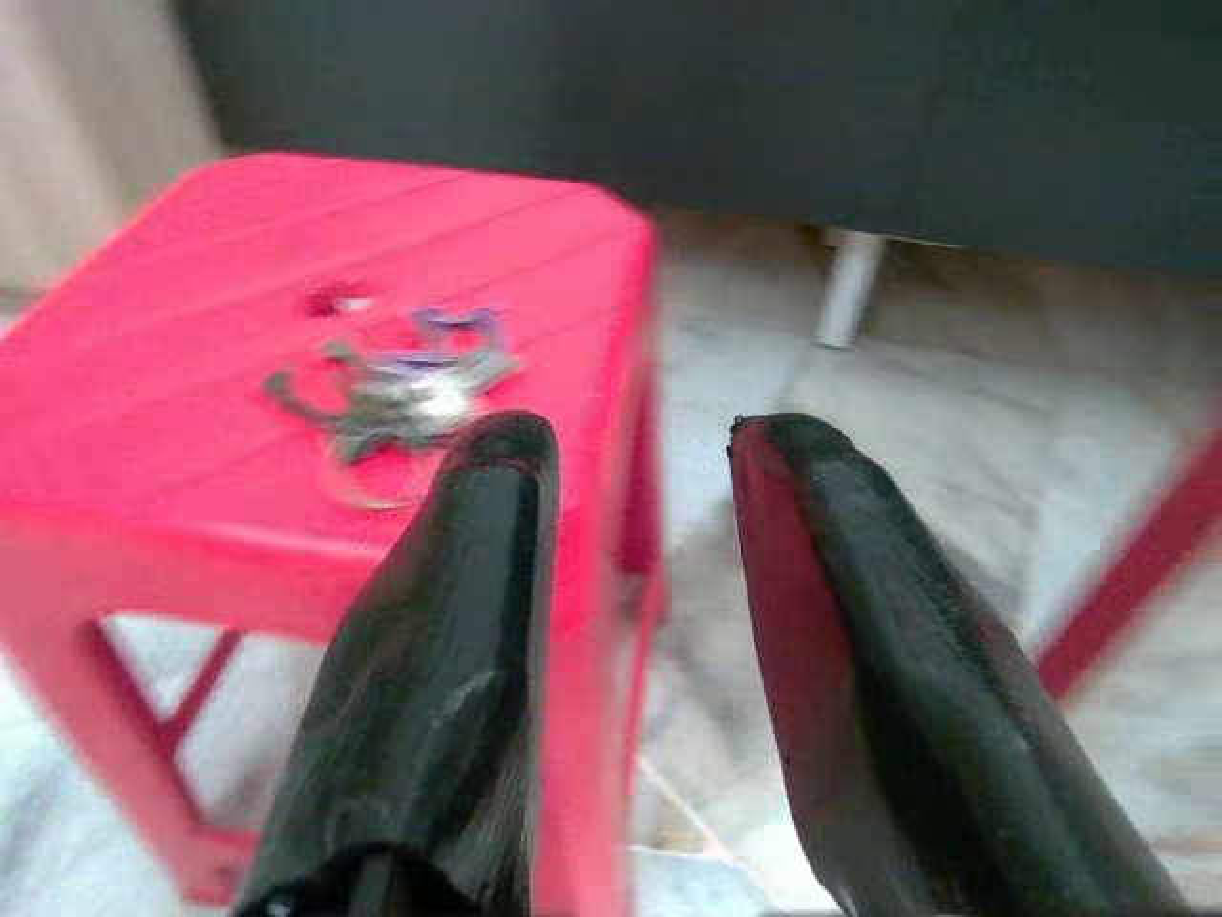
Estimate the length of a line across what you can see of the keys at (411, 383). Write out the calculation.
Actual size ≈ 8.0 cm
Edge pixels: (310, 421), (507, 349)
Apparent size = √((507 - 310)² + (421 - 349)²) = 210 px
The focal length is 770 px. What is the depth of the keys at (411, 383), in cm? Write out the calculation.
Distance = focal length · actual size / apparent size = 770 · 8.0 / 210 = 29.3 cm
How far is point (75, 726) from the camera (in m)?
0.405
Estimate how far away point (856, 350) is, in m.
1.059
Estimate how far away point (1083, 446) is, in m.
0.930
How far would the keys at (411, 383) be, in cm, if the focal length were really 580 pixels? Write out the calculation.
Distance = focal length · actual size / apparent size = 580 · 8.0 / 210 = 22.1 cm
